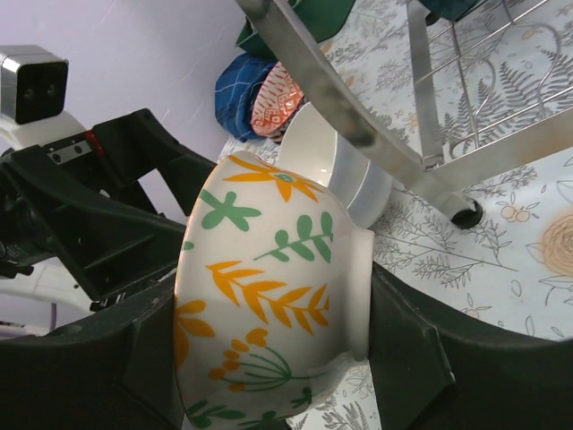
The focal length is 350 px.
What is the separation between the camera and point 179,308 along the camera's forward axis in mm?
100

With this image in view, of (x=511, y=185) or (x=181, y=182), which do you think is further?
(x=181, y=182)

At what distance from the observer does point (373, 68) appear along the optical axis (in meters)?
0.449

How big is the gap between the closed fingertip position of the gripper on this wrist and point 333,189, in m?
0.131

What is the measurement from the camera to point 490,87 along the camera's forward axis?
29.6cm

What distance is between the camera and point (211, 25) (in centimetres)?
78.6

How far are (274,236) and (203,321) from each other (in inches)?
1.26

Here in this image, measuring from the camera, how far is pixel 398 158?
21.3cm

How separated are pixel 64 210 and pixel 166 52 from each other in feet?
2.187

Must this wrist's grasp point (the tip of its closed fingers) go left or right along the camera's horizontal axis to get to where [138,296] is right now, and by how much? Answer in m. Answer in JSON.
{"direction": "left", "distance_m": 0.040}

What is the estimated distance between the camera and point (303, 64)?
0.604ft

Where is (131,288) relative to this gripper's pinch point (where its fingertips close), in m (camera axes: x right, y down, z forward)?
(-0.099, 0.026, 0.076)

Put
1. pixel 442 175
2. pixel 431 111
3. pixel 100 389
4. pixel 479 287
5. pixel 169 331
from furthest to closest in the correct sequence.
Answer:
1. pixel 431 111
2. pixel 479 287
3. pixel 442 175
4. pixel 169 331
5. pixel 100 389

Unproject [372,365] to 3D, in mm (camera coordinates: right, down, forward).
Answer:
(30, 51, 122)

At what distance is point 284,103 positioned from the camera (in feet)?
1.593

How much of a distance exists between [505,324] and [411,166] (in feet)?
0.379

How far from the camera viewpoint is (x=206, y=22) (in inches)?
30.73

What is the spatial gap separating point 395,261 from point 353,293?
7.99 inches

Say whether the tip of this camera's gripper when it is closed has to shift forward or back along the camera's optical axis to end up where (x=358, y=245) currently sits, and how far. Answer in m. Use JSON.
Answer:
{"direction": "back", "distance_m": 0.025}

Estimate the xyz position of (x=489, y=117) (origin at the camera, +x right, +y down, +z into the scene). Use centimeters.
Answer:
(16.6, -8.3, 28.5)

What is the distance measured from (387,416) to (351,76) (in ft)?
1.522

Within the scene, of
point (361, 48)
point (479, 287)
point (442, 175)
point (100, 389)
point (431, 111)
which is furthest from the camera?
point (361, 48)

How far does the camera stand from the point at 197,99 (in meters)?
0.813

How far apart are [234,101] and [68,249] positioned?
21.87 inches

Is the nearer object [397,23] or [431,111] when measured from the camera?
[431,111]

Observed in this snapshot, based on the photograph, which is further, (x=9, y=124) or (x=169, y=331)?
(x=9, y=124)

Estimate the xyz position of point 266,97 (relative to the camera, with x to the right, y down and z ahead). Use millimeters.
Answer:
(-28, -166, 481)
